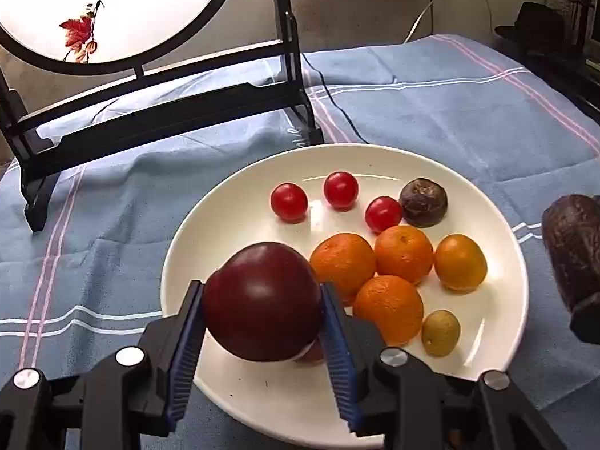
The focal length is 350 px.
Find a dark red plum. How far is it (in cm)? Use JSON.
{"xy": [263, 300], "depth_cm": 9.5}
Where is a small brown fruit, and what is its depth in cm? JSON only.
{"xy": [423, 202], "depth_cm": 25.3}
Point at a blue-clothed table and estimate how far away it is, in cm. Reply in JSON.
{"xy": [466, 103], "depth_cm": 41.4}
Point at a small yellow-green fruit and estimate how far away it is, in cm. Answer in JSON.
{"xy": [441, 332], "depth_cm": 17.6}
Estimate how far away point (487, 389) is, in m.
0.06
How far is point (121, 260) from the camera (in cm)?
29.3
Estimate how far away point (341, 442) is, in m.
0.14
